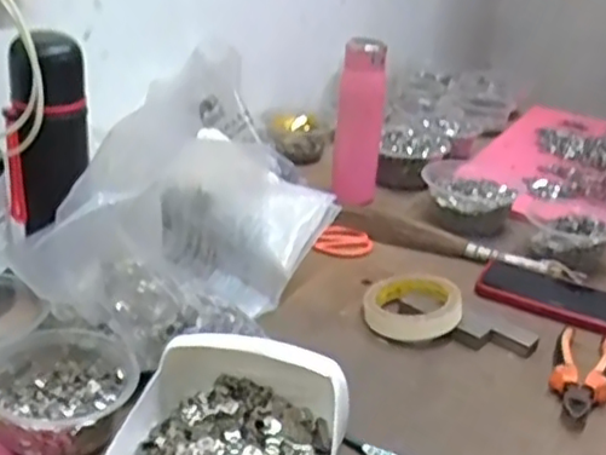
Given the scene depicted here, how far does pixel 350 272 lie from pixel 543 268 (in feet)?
0.75

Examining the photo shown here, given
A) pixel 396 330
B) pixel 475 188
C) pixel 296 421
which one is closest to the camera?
pixel 296 421

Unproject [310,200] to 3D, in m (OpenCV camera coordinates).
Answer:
(0.008, -0.029, 0.809)

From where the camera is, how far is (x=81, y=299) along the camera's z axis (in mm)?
579

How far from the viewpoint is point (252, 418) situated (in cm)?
56.4

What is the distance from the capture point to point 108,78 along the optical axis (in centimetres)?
88.7

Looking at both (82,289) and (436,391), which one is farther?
(436,391)

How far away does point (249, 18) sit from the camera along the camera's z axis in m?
1.15

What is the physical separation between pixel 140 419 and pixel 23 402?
0.10 m

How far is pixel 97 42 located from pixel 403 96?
2.121ft

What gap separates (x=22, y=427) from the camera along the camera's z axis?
0.53 m

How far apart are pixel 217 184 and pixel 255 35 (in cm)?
46.8

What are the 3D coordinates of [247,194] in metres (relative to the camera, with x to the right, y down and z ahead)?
(-0.056, -0.034, 0.762)

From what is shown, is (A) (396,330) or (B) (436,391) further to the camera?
(A) (396,330)

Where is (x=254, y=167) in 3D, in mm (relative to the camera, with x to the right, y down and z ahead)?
(-49, -60, 754)

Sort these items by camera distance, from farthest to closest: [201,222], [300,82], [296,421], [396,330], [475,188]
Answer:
[300,82] > [475,188] > [201,222] > [396,330] > [296,421]

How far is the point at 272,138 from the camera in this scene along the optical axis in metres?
1.13

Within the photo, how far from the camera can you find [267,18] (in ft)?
3.90

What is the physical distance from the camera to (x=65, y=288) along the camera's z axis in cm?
56.9

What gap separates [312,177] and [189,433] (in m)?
0.68

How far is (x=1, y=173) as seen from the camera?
2.283 feet

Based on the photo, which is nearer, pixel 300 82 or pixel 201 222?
pixel 201 222

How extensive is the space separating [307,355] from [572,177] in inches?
30.46
